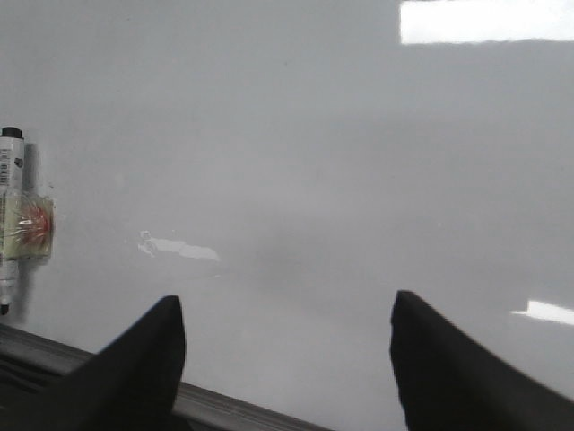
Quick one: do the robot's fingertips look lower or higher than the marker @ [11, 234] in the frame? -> In the frame, the robot's fingertips appear lower than the marker @ [11, 234].
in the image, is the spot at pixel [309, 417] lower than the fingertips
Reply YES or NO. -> YES.
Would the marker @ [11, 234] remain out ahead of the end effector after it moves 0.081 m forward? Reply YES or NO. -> YES
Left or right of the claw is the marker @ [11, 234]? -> Easy: left.
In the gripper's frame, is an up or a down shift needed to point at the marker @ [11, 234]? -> Move the gripper down.
